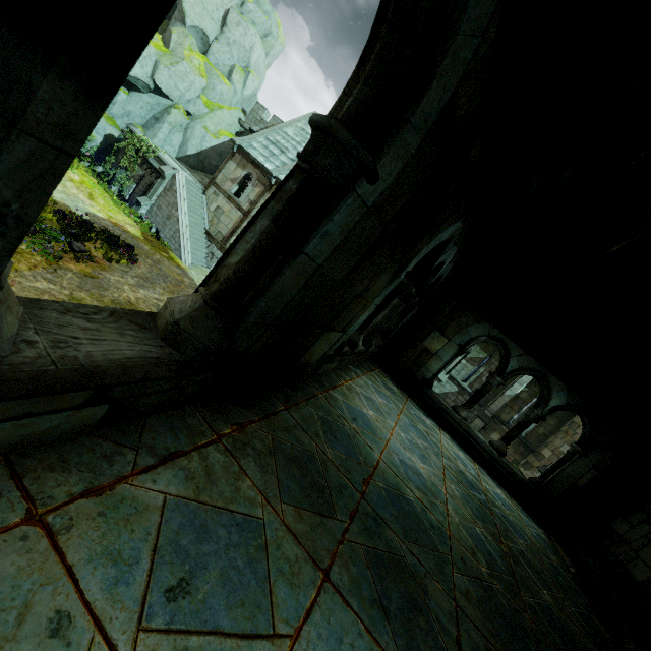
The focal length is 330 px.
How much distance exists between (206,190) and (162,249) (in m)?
6.27

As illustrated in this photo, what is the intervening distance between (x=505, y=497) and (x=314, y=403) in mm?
4883

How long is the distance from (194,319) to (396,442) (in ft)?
10.5

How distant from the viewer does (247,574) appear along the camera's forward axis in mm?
1305

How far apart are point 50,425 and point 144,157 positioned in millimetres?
25483

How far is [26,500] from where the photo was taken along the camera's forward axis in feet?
3.25

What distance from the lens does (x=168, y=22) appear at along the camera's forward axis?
2598 centimetres

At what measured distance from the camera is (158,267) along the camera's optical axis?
16.7m

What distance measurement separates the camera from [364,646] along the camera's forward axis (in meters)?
1.42

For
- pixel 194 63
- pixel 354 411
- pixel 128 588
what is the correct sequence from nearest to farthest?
pixel 128 588 → pixel 354 411 → pixel 194 63

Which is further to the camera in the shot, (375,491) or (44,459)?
(375,491)

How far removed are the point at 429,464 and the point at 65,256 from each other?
1368 cm

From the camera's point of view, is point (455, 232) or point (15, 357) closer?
point (15, 357)

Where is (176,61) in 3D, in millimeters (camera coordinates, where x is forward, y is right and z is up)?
(22641, -10365, 18360)

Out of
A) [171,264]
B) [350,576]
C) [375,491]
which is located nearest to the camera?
[350,576]

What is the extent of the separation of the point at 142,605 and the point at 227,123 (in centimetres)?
3187

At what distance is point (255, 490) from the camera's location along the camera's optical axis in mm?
1692

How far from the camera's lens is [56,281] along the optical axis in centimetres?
1027

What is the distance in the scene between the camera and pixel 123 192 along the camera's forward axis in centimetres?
2170

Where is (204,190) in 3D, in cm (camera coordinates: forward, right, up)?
(2272, -841, 941)

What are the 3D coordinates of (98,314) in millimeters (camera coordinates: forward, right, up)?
(1290, -901, 42)

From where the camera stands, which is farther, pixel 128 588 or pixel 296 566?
pixel 296 566

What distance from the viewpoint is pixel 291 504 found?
5.92 feet
